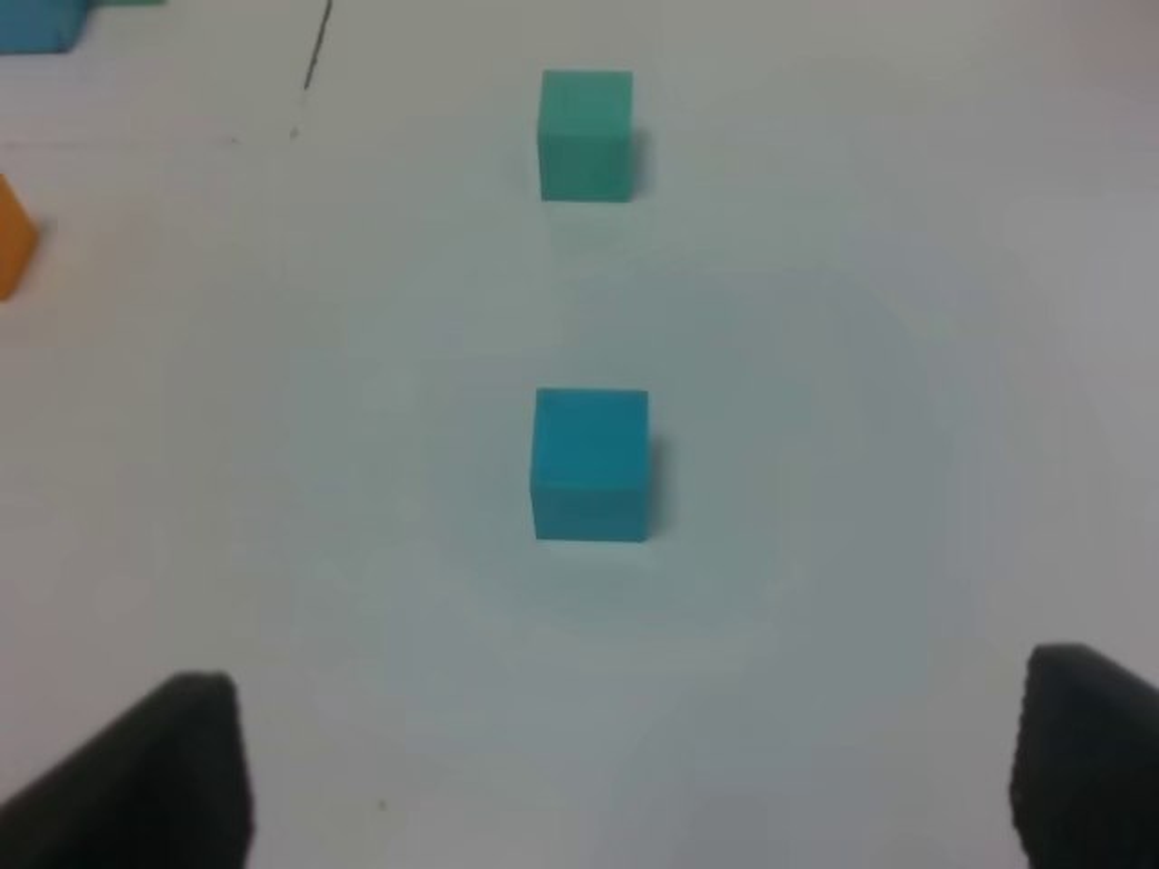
In the real world, how wide is the sky-blue cube at <591, 462>?
Answer:
0.040 m.
Which is closer: the sky-blue cube at <591, 462>, the teal-green cube at <587, 136>?
Answer:
The sky-blue cube.
